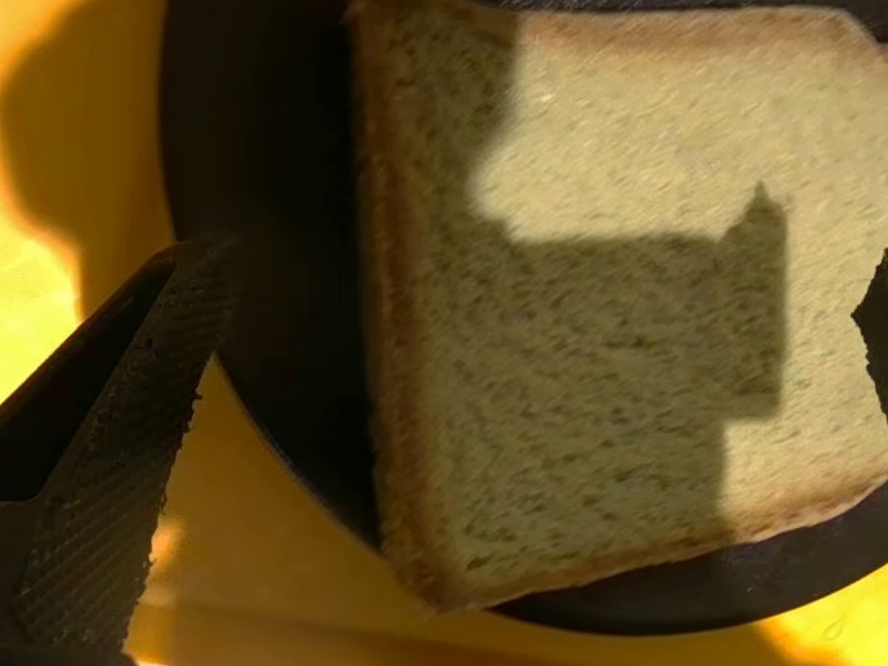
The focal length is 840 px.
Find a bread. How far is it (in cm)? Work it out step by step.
Location: (648, 175)
Edge pixels: (680, 12), (711, 549)
Size in the image = √((711 - 680)² + (549 - 12)²) = 538 px
Real size ≈ 10.2 cm
Distance from the camera = focal length · real size / size in the image = 840 · 10.2 / 538 = 15.9 cm
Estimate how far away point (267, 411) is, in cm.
14.6
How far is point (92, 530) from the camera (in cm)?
8.1
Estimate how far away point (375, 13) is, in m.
0.14
